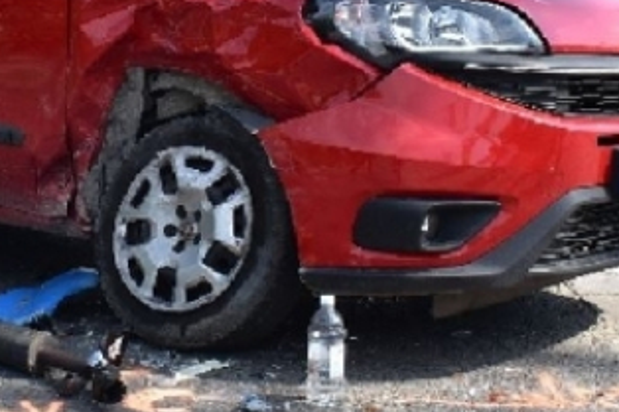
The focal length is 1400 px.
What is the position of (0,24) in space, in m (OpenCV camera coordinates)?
(-1.04, -0.61, 4.64)

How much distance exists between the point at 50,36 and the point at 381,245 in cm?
133

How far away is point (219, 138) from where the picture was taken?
166 inches

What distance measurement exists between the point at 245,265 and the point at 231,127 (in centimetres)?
41

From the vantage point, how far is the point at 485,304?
462 cm

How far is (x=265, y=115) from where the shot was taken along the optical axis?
412 centimetres

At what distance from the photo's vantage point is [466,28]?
4.03 metres

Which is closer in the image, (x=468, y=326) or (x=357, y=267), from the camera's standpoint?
(x=357, y=267)

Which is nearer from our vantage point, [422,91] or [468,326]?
[422,91]

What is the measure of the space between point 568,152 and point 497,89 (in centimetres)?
28

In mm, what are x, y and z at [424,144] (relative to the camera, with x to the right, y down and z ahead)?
(319, -172, 3948)

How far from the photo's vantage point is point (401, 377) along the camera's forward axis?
4.19 meters

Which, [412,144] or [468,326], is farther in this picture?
[468,326]

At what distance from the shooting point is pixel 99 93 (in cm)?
446

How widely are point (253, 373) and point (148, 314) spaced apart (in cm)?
40

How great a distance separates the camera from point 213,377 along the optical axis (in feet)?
13.5

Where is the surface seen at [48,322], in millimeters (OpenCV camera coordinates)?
(-878, 393, 4679)

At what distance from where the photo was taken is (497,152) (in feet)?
13.1

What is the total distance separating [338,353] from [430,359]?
15.4 inches

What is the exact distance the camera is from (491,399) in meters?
3.97

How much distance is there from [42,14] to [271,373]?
140 centimetres
